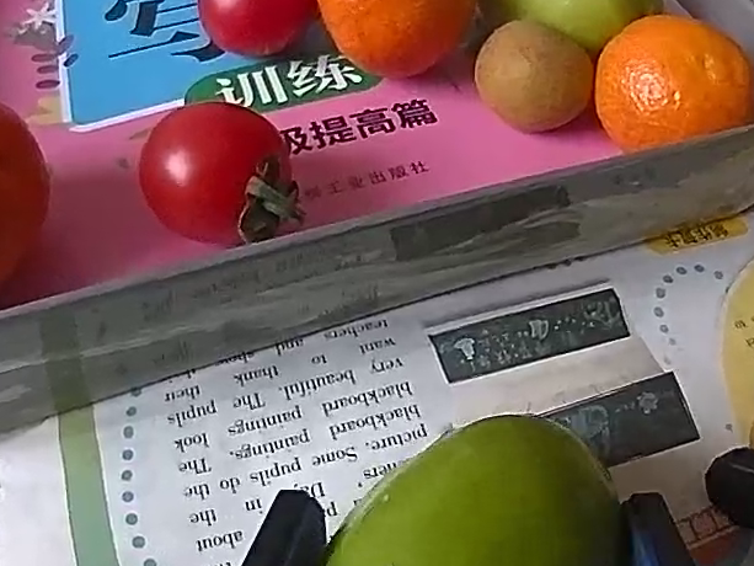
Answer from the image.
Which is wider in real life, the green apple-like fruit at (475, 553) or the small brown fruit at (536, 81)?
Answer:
the green apple-like fruit
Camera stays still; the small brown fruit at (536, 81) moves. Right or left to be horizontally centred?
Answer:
left
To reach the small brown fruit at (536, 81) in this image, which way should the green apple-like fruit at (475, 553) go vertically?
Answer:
up
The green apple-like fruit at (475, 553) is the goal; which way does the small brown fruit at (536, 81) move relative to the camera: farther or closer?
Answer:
closer
